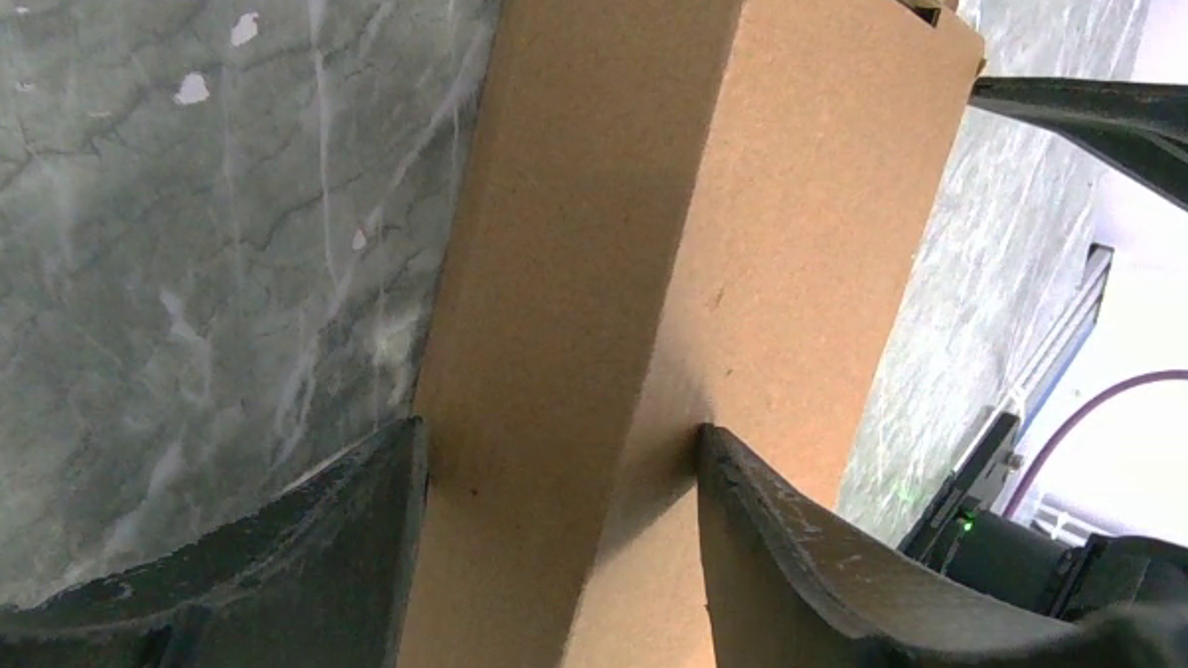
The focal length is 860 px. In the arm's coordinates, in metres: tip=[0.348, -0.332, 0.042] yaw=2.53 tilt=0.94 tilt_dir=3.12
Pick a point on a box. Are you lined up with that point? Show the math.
Box: pixel (732, 78)
Going straight down, the gripper lands at: (557, 439)
Error right in the picture ≈ 0.010 m
Error up in the picture ≈ 0.063 m
Picture right, in the arm's axes = (cos(yaw), sin(yaw)) = (cos(2.53), sin(2.53)) = (-0.819, 0.574)
Picture up, in the arm's axes = (-sin(yaw), cos(yaw)) = (-0.574, -0.819)
Move = error right * picture right + error up * picture up = 0.010 * (-0.819, 0.574) + 0.063 * (-0.574, -0.819) = (-0.044, -0.046) m
Goal = tip + move = (0.348, -0.332) + (-0.044, -0.046) = (0.304, -0.378) m
Distance to move = sqrt((-0.044)^2 + (-0.046)^2) = 0.064 m
Lined up (within 0.02 m)? 0.064 >= 0.02, so no
